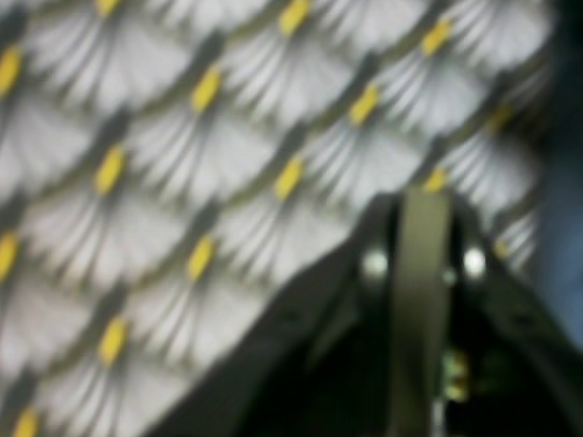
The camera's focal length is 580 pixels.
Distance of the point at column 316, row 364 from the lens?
8.3cm or so.
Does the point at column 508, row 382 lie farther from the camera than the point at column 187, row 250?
no
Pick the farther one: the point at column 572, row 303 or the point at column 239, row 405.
The point at column 572, row 303 sits farther back.
